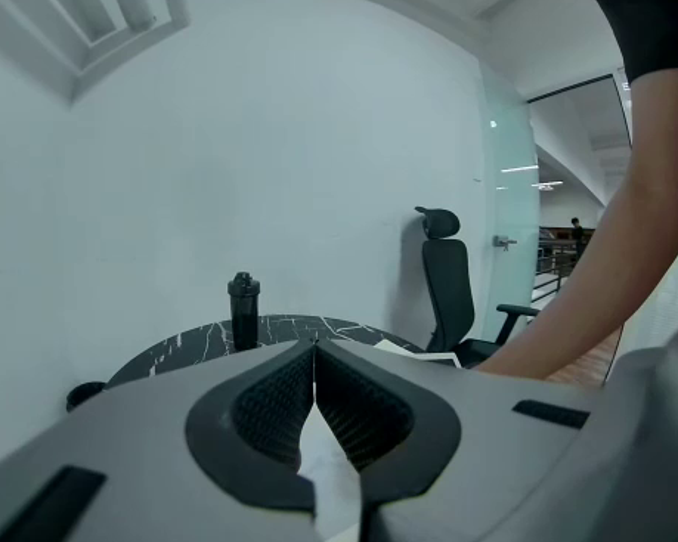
> Compute the depth of the spot at (349, 238) in camera coordinates.
A) 1.09m
B) 2.11m
C) 0.57m
D) 0.29m
A) 1.09m
> Range to the spot at (436, 124)?
A) 1.97m
B) 1.22m
B) 1.22m
> Estimate depth: the spot at (133, 257).
A) 0.71m
B) 1.45m
C) 2.07m
D) 1.02m
A) 0.71m
> What distance is the spot at (251, 70) from the camera at?
A) 0.43m
B) 0.74m
B) 0.74m
> Say whether the spot at (302, 211) is located less than 2.2m from the camera that shot this.
A) Yes
B) No
A) Yes
> The spot at (436, 124) to the spot at (133, 257), how far?
A) 2.69m
B) 1.84m
C) 3.92m
B) 1.84m
